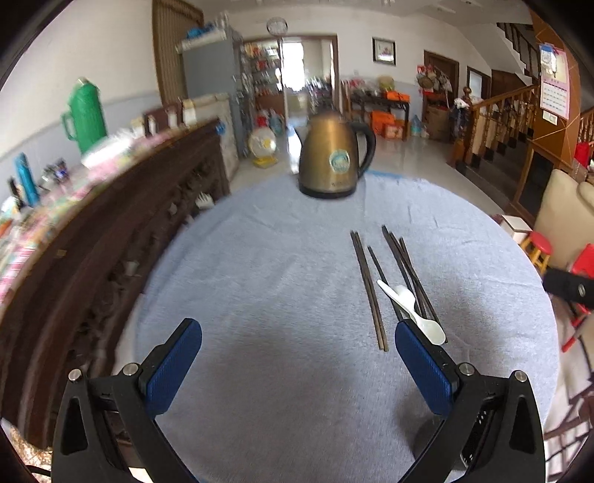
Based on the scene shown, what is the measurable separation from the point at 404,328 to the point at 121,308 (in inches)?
16.79

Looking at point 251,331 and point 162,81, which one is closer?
point 251,331

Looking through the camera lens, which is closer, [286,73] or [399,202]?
[399,202]

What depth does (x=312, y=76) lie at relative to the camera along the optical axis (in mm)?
3482

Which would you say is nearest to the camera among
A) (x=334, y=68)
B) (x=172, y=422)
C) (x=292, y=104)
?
(x=172, y=422)

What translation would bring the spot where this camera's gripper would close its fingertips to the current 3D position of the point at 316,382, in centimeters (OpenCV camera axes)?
(2.3, 11.2, 10.2)

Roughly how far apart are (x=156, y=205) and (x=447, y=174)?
117.99 inches

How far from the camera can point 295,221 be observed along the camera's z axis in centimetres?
47.1

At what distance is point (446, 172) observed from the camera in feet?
7.55

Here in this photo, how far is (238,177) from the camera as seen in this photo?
2.25 m

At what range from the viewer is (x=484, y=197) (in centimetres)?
183.0

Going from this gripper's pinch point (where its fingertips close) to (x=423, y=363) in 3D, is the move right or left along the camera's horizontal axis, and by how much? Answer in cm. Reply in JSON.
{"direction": "right", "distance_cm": 5.0}

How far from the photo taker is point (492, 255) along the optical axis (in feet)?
1.18

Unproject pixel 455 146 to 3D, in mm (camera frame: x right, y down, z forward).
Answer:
(2192, -1502, 2307)

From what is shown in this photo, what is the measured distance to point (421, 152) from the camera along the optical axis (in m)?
2.85

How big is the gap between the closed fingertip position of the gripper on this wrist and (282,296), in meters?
0.20

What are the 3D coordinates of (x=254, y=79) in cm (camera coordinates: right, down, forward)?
(-79.5, -331.0, 329.9)

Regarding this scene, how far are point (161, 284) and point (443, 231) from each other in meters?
0.58

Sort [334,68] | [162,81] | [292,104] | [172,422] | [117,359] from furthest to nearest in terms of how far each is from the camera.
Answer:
[292,104] → [334,68] → [162,81] → [117,359] → [172,422]

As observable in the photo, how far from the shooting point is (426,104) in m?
3.41

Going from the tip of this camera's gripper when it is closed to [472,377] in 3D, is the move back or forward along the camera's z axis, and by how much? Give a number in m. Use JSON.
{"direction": "back", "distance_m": 0.077}

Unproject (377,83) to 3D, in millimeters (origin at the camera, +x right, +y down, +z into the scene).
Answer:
(1576, -3339, 3292)

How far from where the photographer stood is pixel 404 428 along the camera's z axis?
176 mm

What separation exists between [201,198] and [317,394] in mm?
637

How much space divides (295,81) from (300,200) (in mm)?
4502

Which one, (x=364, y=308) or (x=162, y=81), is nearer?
(x=364, y=308)

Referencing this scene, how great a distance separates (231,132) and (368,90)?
8.312ft
